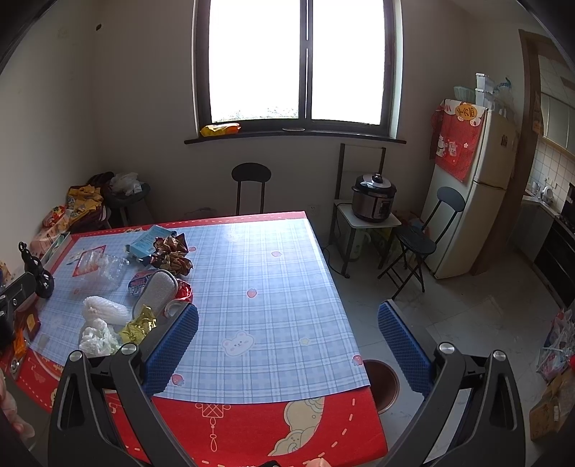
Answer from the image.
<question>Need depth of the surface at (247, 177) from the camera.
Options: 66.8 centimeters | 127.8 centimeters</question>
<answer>127.8 centimeters</answer>
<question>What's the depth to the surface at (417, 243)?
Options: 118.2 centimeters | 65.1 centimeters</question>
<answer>118.2 centimeters</answer>
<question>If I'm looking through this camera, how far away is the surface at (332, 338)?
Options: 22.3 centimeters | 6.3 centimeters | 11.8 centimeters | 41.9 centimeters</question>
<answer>41.9 centimeters</answer>
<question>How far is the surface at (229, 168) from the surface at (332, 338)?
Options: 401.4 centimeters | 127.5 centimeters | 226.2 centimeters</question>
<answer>127.5 centimeters</answer>
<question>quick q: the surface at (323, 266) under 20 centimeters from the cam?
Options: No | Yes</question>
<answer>No</answer>
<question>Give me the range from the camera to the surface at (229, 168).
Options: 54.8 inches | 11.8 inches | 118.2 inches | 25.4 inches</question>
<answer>54.8 inches</answer>
